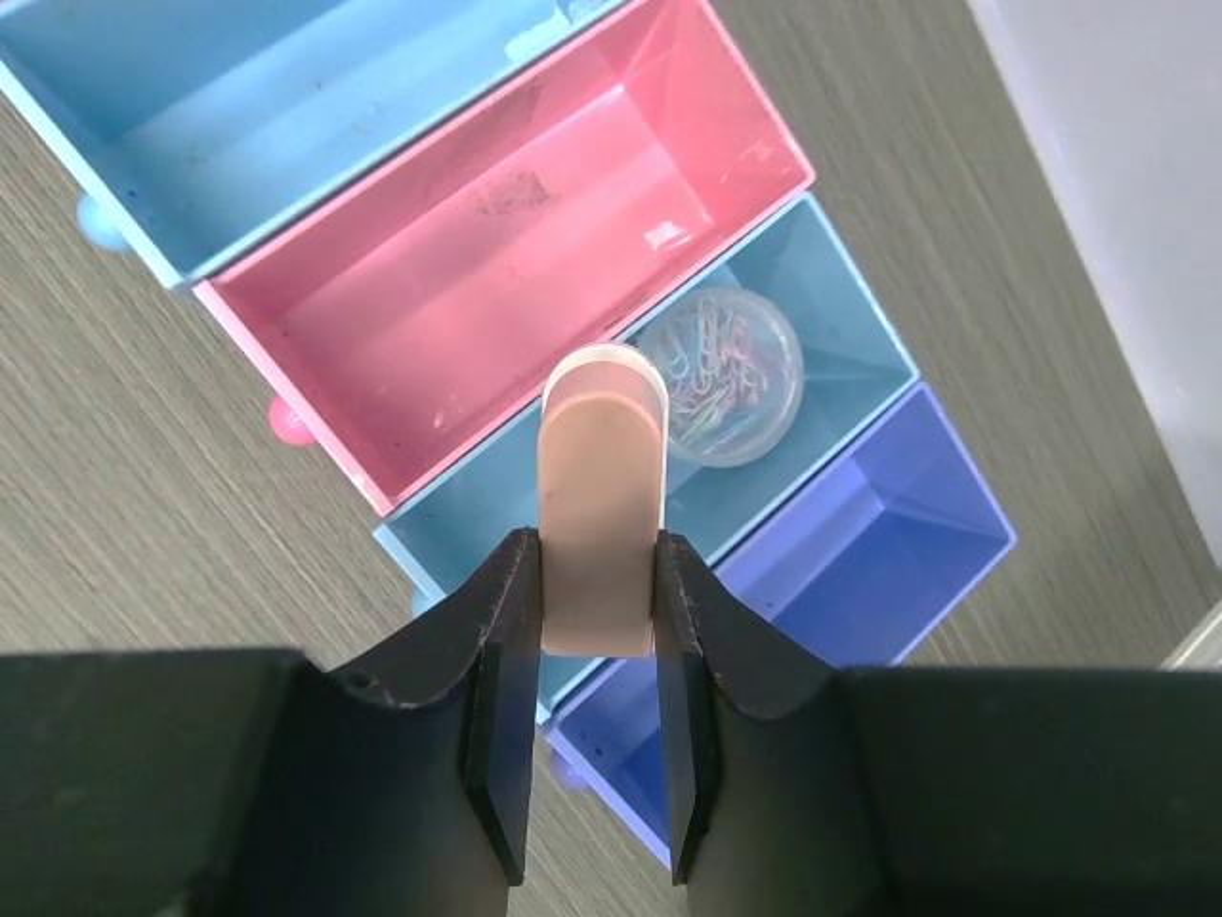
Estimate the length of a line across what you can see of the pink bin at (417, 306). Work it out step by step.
Actual size ≈ 16.6 cm
Edges: (289, 402), (763, 90)
Size in pixels = √((763 - 289)² + (402 - 90)²) = 567 px
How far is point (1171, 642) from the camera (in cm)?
39.0
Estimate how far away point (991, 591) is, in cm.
35.4
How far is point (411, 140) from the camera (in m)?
0.197
